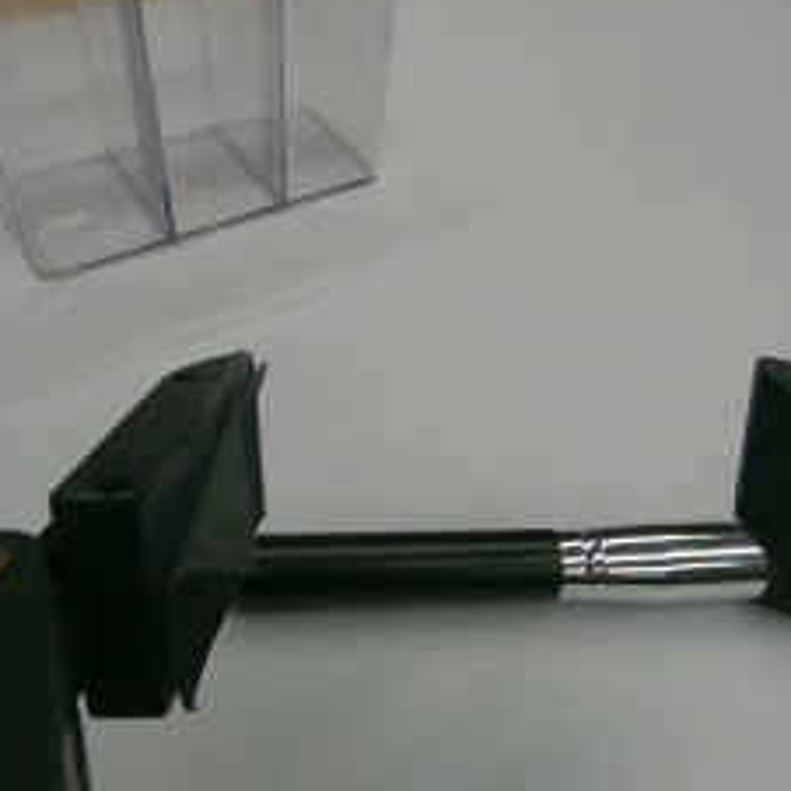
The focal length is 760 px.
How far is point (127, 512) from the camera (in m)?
0.07
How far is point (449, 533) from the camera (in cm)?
18.2
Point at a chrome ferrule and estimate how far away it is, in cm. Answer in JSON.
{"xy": [698, 561], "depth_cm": 18.1}
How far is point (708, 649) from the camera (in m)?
0.18
